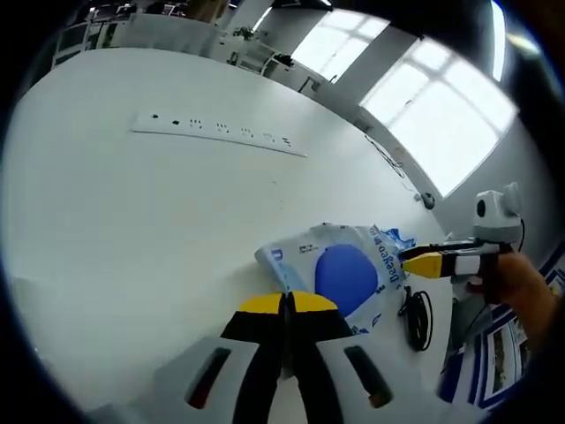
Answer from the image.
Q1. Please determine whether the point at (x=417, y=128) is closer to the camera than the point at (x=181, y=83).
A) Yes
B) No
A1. B

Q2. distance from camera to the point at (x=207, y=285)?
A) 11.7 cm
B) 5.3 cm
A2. A

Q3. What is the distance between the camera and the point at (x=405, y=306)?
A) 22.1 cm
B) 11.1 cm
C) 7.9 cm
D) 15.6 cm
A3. A

